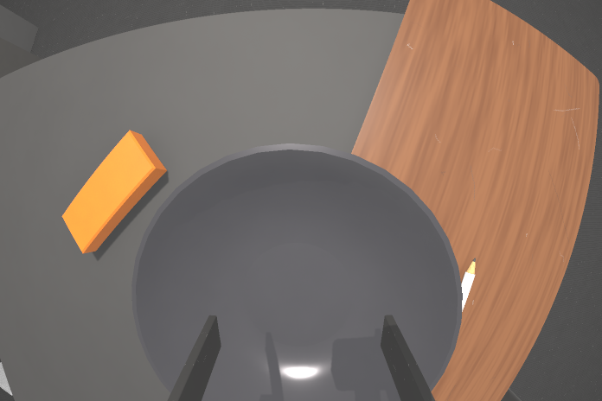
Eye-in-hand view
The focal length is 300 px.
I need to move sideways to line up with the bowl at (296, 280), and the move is 0.003 metres left.
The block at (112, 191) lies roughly 0.167 metres from the fingertips.
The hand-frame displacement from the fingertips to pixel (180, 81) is 0.093 metres left, 0.127 metres up and 0.118 metres forward.
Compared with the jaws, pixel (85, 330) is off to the left.
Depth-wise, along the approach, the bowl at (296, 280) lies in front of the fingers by 0.077 metres.
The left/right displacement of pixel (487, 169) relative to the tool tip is 0.135 metres right.
